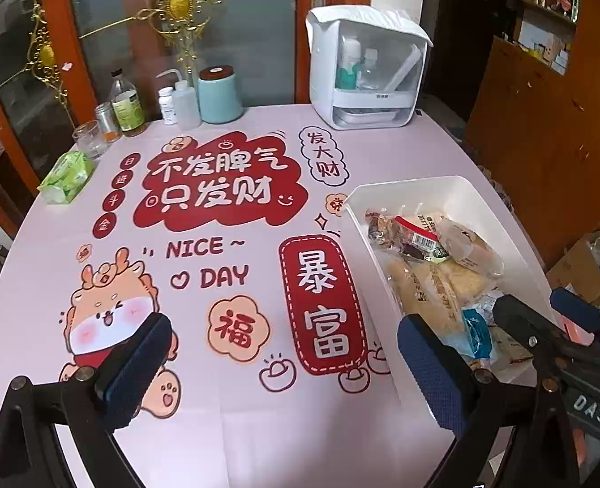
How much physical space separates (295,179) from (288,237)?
134mm

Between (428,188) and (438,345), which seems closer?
(438,345)

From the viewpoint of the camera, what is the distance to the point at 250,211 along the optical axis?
44.6 centimetres

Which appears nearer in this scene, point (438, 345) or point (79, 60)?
point (438, 345)

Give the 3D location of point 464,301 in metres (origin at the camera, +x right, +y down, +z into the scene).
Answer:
(0.226, 0.079, 0.325)

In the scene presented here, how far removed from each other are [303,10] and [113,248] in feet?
2.247

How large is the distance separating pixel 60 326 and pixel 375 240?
20.01 inches

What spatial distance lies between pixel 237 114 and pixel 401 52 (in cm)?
42.9

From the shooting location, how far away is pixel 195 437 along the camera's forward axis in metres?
0.240

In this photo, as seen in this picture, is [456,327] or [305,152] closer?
[456,327]

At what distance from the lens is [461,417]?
2.26 inches

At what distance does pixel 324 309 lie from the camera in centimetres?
35.0

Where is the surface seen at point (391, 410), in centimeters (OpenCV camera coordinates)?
(11.2, 19.7, 27.1)

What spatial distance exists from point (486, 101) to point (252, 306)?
2.223m

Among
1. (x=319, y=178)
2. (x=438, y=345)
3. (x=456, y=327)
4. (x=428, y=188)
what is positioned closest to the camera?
(x=438, y=345)

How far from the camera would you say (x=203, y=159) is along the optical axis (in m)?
0.527

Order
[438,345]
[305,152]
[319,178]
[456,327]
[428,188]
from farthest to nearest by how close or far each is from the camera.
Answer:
1. [305,152]
2. [319,178]
3. [428,188]
4. [456,327]
5. [438,345]

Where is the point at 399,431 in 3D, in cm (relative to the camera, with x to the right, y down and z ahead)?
(12.1, 22.0, 25.5)

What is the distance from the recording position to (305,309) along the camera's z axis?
0.348 m

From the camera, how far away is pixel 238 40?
21.87 inches

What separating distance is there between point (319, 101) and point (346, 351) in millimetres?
530

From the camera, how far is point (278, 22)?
20.96 inches

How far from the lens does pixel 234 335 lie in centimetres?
32.2
